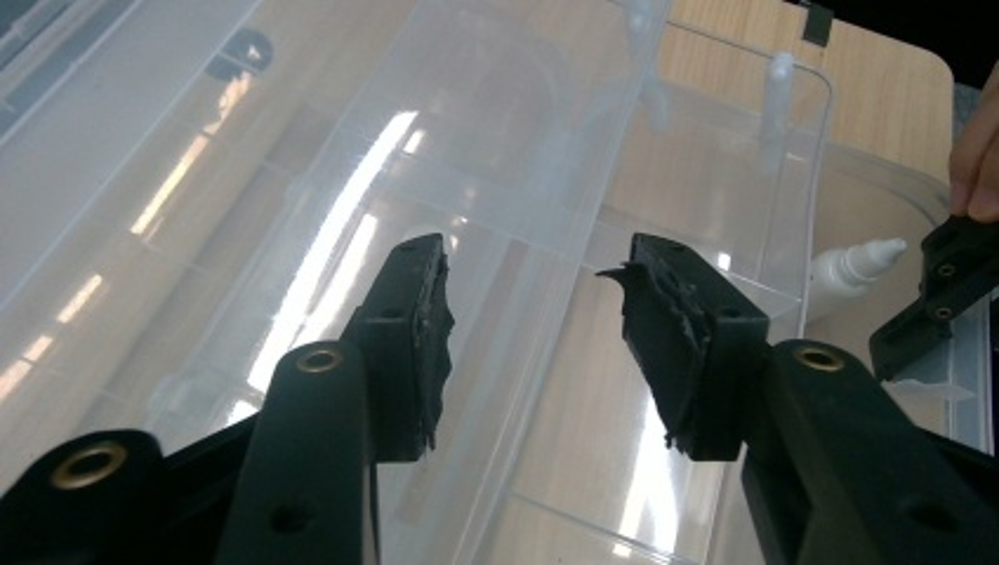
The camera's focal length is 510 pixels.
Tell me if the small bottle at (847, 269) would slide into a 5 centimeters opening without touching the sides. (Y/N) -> Y.
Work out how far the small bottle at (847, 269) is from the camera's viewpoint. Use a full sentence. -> The small bottle at (847, 269) lies at roughly 26.2 centimeters from the camera.
